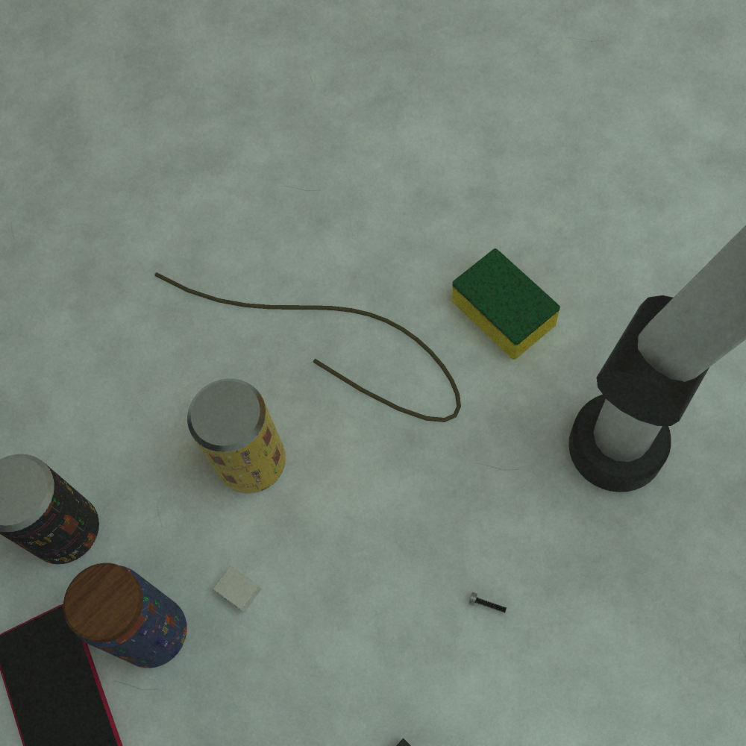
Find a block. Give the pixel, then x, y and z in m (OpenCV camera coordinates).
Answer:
[237,588], at (-0.119, 0.190, 0.828)

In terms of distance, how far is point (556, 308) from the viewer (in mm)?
896

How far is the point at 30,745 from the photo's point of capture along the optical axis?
791 mm

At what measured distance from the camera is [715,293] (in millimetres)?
560

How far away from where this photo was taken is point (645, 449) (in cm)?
81.6

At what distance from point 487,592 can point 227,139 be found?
0.570 metres

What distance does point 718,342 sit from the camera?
1.952ft

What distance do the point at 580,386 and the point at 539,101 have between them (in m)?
0.346

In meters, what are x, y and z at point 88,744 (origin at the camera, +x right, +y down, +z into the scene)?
(-0.238, 0.311, 0.789)

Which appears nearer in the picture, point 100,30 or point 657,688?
point 657,688

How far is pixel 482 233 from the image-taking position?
982 millimetres

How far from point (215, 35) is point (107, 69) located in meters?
0.132

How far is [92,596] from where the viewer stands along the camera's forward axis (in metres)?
0.701

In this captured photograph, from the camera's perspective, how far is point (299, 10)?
3.697ft

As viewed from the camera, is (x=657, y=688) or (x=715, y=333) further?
(x=657, y=688)

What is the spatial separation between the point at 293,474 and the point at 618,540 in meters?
0.302

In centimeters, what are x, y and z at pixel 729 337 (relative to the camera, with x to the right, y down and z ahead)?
(22.1, -2.2, 58.6)
